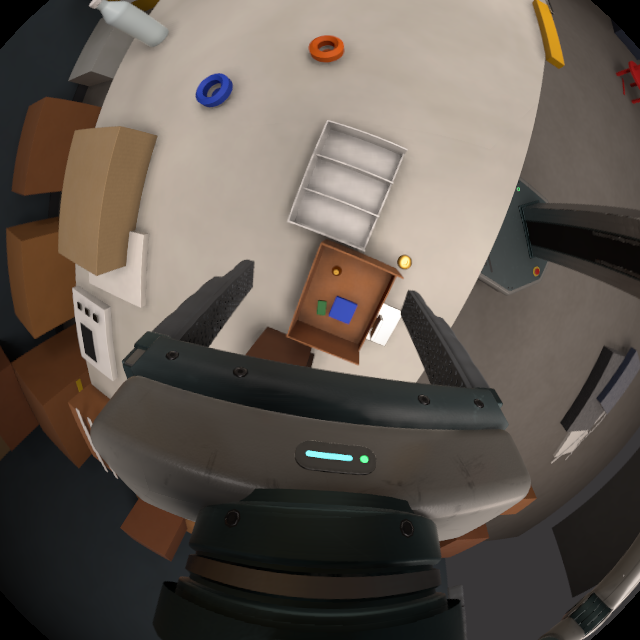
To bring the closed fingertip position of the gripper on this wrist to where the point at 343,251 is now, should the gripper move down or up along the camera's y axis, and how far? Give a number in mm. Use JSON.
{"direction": "up", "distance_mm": 92}

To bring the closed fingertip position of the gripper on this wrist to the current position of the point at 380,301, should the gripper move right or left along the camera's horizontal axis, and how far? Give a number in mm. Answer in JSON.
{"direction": "right", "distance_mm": 122}

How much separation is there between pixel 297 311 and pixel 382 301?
0.177 meters

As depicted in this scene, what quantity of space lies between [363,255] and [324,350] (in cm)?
20.6

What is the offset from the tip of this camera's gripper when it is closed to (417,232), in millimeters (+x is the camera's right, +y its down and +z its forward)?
(194, -155, 270)

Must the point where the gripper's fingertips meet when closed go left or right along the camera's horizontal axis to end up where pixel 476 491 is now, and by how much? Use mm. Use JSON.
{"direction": "right", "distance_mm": 31}

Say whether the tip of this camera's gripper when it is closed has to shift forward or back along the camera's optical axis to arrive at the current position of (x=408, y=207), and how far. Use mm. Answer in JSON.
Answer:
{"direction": "forward", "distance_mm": 253}

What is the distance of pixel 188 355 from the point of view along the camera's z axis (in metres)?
0.073

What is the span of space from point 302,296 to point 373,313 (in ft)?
0.573

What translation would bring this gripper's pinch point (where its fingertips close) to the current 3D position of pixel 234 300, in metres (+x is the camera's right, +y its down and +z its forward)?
(-0.067, 0.014, -0.041)

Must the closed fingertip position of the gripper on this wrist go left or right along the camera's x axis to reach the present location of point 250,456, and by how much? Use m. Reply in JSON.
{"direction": "left", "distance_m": 0.024}

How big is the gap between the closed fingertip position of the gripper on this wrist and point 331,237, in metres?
0.284

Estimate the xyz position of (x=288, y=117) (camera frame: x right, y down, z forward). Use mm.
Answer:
(-67, -430, 413)

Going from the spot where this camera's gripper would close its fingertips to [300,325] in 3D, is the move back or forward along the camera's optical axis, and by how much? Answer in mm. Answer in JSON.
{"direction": "forward", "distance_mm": 360}

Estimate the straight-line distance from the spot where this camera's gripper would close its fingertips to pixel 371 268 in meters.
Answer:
0.336

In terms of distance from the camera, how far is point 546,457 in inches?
66.47

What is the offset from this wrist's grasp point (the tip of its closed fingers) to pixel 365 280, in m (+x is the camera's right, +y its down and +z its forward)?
(0.089, -0.057, 0.322)

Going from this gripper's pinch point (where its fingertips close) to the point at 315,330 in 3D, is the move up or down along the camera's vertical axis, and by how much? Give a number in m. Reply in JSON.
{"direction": "down", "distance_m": 0.051}

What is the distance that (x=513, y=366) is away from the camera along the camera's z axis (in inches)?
53.80

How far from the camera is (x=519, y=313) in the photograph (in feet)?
4.039
